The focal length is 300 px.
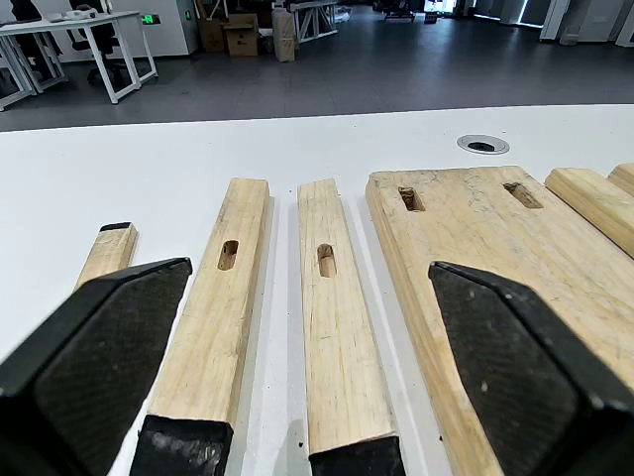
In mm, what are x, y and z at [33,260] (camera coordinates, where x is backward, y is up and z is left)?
(-232, -5, 222)

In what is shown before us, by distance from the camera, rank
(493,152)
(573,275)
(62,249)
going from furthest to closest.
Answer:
(493,152) > (62,249) > (573,275)

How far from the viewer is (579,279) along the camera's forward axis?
0.561 feet

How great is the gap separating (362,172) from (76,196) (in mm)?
293

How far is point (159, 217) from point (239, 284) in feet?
0.475

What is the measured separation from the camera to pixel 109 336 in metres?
0.060

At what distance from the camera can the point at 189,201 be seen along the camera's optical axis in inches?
11.37

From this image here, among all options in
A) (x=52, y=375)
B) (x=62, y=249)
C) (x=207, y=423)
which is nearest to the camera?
(x=52, y=375)

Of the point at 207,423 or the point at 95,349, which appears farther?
the point at 207,423

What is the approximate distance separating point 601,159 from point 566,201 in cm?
13.5

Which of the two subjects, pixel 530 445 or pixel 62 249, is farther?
pixel 62 249

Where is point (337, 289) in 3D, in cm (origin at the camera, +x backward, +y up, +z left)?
(-17.1, -2.0, -1.1)

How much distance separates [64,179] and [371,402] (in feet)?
1.275

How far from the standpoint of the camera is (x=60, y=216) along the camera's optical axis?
0.277m

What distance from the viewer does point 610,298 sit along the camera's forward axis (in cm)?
16.0

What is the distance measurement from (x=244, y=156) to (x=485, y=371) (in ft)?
1.154

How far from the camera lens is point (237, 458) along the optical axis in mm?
132

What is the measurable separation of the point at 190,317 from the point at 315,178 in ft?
0.672

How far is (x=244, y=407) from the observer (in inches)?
5.84

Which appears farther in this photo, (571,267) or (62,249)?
(62,249)

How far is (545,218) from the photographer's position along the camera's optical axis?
8.47 inches

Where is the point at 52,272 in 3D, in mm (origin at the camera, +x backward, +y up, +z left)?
(-223, -13, 197)

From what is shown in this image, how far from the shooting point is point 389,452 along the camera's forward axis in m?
0.112
